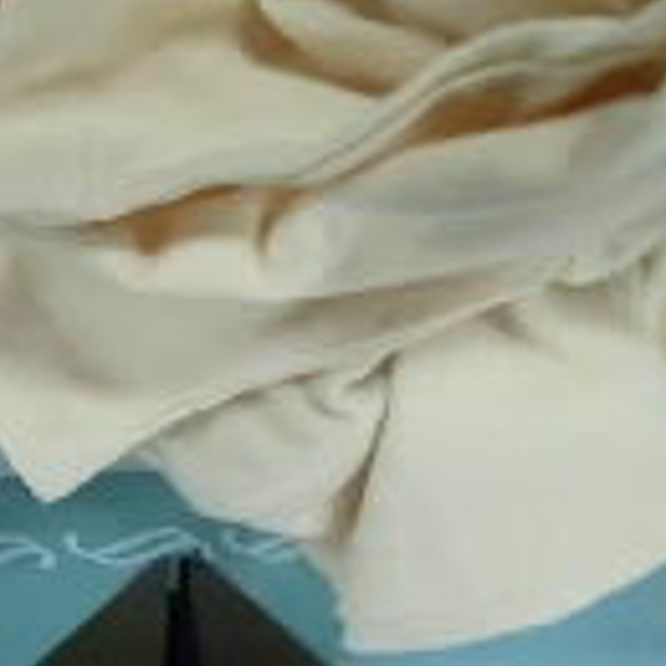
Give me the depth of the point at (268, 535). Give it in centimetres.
28
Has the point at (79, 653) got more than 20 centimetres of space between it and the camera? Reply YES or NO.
NO
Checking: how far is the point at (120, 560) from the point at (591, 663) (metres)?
0.12
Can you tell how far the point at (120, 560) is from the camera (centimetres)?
28
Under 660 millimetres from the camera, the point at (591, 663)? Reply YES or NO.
YES
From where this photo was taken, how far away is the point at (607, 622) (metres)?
0.31
